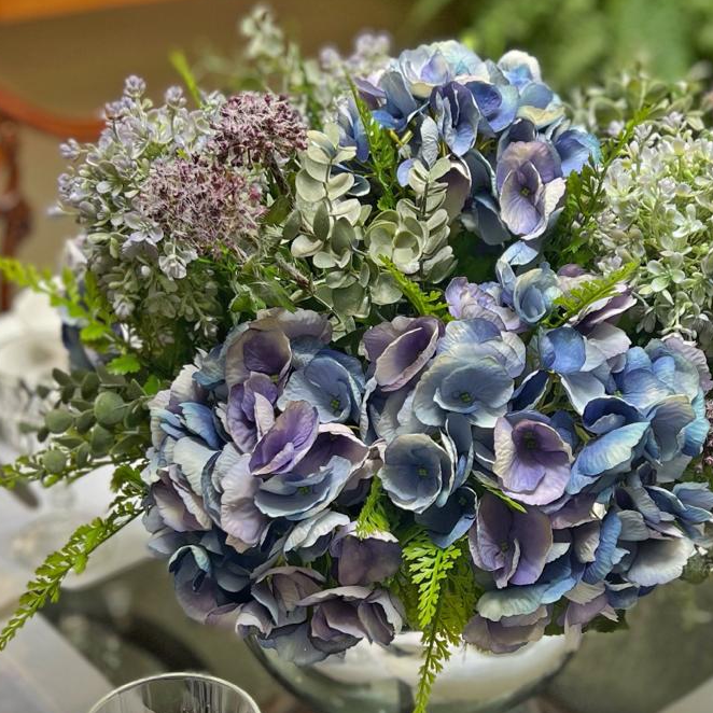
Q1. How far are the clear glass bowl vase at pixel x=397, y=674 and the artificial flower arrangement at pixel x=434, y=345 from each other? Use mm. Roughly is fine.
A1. 224

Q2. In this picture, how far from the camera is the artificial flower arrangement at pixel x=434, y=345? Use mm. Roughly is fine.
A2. 895

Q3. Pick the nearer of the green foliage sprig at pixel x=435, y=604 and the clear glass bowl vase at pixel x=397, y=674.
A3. green foliage sprig

